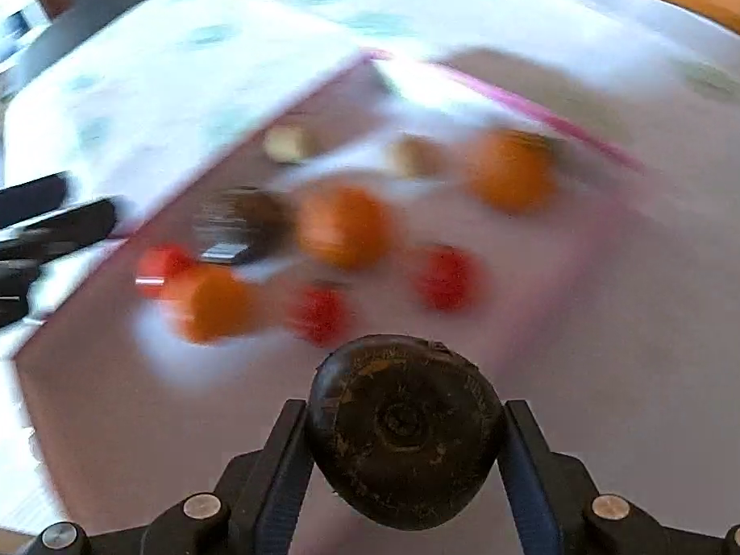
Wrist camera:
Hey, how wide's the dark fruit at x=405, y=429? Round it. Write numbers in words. two inches
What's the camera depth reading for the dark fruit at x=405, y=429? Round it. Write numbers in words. four inches
